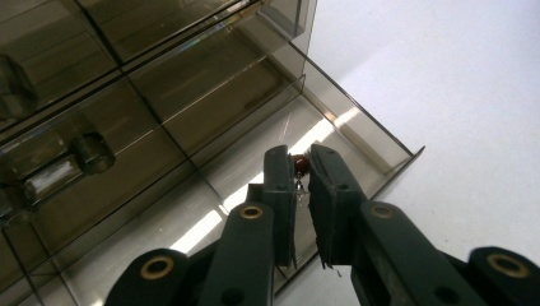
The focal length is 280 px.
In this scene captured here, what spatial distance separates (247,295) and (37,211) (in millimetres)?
75

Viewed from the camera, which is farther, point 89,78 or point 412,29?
point 412,29

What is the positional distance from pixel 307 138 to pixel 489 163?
101 millimetres

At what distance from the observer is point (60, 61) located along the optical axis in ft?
0.214

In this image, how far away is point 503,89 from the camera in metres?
0.170

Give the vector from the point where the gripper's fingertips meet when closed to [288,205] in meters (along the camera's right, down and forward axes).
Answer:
(-0.004, 0.007, -0.036)

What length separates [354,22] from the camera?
18.9 cm

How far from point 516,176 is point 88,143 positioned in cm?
19.8

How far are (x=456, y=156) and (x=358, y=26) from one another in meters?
0.104

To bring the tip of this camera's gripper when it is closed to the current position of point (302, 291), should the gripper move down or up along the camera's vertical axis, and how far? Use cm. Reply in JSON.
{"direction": "down", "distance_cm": 5.4}

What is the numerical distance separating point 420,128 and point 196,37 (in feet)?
0.431

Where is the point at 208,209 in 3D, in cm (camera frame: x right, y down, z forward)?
(-3.0, 2.7, 13.3)

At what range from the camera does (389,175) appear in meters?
0.142

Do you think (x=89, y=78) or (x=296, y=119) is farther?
(x=296, y=119)

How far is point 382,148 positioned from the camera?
0.136 m

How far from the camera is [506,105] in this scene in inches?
6.52

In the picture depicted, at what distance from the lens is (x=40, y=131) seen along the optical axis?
0.238 ft

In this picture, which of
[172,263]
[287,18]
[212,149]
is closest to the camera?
[172,263]

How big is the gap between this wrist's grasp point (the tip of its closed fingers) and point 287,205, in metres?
0.038

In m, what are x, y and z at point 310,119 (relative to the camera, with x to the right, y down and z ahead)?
(0.022, -0.019, 0.155)

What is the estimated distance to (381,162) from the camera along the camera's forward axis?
0.471 feet

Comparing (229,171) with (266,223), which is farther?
(229,171)

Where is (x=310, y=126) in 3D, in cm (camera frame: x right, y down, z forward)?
(2.2, -1.5, 15.3)

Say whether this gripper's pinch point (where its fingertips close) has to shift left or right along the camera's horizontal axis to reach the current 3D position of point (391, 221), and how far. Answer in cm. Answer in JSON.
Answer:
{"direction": "right", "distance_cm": 1.9}

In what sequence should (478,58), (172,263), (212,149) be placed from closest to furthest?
(172,263)
(212,149)
(478,58)

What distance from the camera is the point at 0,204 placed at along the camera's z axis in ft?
0.248
